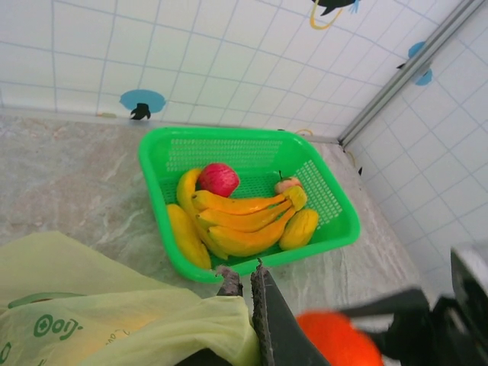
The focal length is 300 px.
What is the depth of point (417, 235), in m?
0.784
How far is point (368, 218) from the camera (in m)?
0.744
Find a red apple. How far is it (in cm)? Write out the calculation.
Pixel: (219, 180)
Endpoints: (201, 172), (238, 185)
Size in pixels = √((238 − 201)² + (185 − 172)²) = 39 px
True size ≈ 6.9 cm
Distance from the camera = focal length × true size / size in pixels = 300 × 6.9 / 39 = 53.1 cm
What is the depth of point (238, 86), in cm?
66.1
